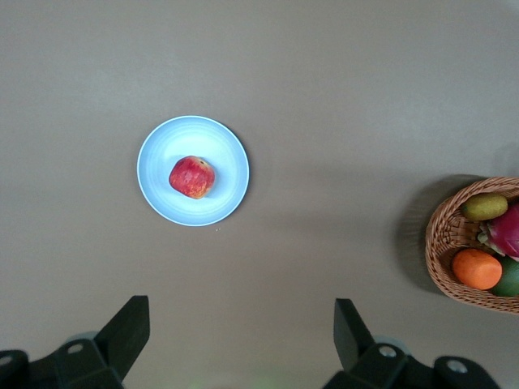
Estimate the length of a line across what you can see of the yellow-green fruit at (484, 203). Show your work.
Physical size ≈ 4.7 cm
Opposite edges: (484, 193), (484, 220)
Size in pixels = 220 - 193 = 27 px
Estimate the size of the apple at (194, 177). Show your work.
Physical size ≈ 6.9 cm
Opposite edges: (175, 166), (211, 187)
Size in pixels = √((211 - 175)² + (187 - 166)²) = 42 px
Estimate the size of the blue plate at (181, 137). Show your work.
Physical size ≈ 19.9 cm
Opposite edges: (137, 170), (248, 170)
Size in pixels = 248 - 137 = 111 px
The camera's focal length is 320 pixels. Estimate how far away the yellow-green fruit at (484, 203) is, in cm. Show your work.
Distance from the camera = focal length · physical size / size in pixels = 320 · 4.7 / 27 = 55.7 cm
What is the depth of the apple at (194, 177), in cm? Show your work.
Distance from the camera = focal length · physical size / size in pixels = 320 · 6.9 / 42 = 52.6 cm
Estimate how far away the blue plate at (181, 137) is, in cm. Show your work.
Distance from the camera = focal length · physical size / size in pixels = 320 · 19.9 / 111 = 57.4 cm
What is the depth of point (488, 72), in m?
0.56
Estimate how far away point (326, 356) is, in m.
0.67
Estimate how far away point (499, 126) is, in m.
0.58
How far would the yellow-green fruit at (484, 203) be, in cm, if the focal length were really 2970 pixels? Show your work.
Distance from the camera = focal length · physical size / size in pixels = 2970 · 4.7 / 27 = 517.0 cm
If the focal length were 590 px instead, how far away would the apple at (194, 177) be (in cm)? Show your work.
Distance from the camera = focal length · physical size / size in pixels = 590 · 6.9 / 42 = 96.9 cm
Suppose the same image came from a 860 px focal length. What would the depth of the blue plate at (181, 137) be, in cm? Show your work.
Distance from the camera = focal length · physical size / size in pixels = 860 · 19.9 / 111 = 154.2 cm
